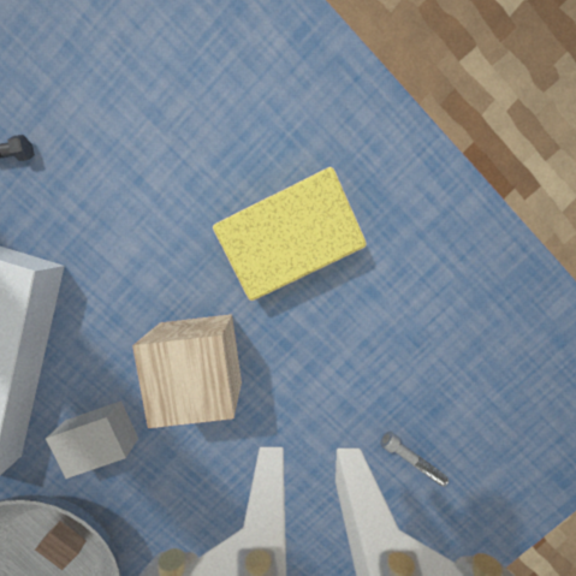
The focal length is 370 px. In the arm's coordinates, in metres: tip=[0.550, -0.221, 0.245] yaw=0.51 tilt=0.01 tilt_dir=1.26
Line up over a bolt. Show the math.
Bolt: at (411, 457)
Spot straight below the gripper: (287, 310)
Offset right in the picture ≈ 0.105 m
Offset up in the picture ≈ -0.120 m
Picture right, in the arm's axes = (cos(yaw), sin(yaw)) = (cos(0.51), sin(0.51)) = (0.873, 0.488)
Picture up, in the arm's axes = (-sin(yaw), cos(yaw)) = (-0.488, 0.873)
Move = offset right × picture right + offset up × picture up = 0.105 × (0.873, 0.488) + (-0.120) × (-0.488, 0.873) = (0.150, -0.054) m
New position = tip + move = (0.550, -0.221) + (0.150, -0.054) = (0.700, -0.275) m
Length of the move = √(0.150² + (-0.054)²) = 0.159 m
Lined up before moving (within 0.02 m)? 0.159 ≥ 0.02, so no
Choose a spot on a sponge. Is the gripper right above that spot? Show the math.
Sponge: at (290, 233)
Spot straight below the gripper: (287, 310)
Offset right in the picture ≈ 0.000 m
Offset up in the picture ≈ 0.061 m
Picture right, in the arm's axes = (cos(yaw), sin(yaw)) = (cos(0.51), sin(0.51)) = (0.873, 0.488)
Picture up, in the arm's axes = (-sin(yaw), cos(yaw)) = (-0.488, 0.873)
Move = offset right × picture right + offset up × picture up = 0.000 × (0.873, 0.488) + 0.061 × (-0.488, 0.873) = (-0.030, 0.053) m
New position = tip + move = (0.550, -0.221) + (-0.030, 0.053) = (0.520, -0.168) m
Length of the move = √((-0.030)² + 0.053²) = 0.061 m
Lined up (within 0.02 m)? 0.061 ≥ 0.02, so no
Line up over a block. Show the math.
Block: at (189, 370)
Spot straight below the gripper: (287, 310)
Offset right in the picture ≈ -0.066 m
Offset up in the picture ≈ -0.028 m
Picture right, in the arm's axes = (cos(yaw), sin(yaw)) = (cos(0.51), sin(0.51)) = (0.873, 0.488)
Picture up, in the arm's axes = (-sin(yaw), cos(yaw)) = (-0.488, 0.873)
Move = offset right × picture right + offset up × picture up = -0.066 × (0.873, 0.488) + (-0.028) × (-0.488, 0.873) = (-0.044, -0.057) m
New position = tip + move = (0.550, -0.221) + (-0.044, -0.057) = (0.506, -0.278) m
Length of the move = √((-0.044)² + (-0.057)²) = 0.072 m
Lined up before moving (within 0.02 m)? 0.072 ≥ 0.02, so no
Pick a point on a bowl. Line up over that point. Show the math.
Bowl: at (17, 539)
Spot straight below the gripper: (287, 310)
Offset right in the picture ≈ -0.234 m
Offset up in the picture ≈ -0.207 m
Picture right, in the arm's axes = (cos(yaw), sin(yaw)) = (cos(0.51), sin(0.51)) = (0.873, 0.488)
Picture up, in the arm's axes = (-sin(yaw), cos(yaw)) = (-0.488, 0.873)
Move = offset right × picture right + offset up × picture up = -0.234 × (0.873, 0.488) + (-0.207) × (-0.488, 0.873) = (-0.103, -0.295) m
New position = tip + move = (0.550, -0.221) + (-0.103, -0.295) = (0.447, -0.516) m
Length of the move = √((-0.103)² + (-0.295)²) = 0.312 m
Lined up before moving (within 0.02 m)? 0.312 ≥ 0.02, so no
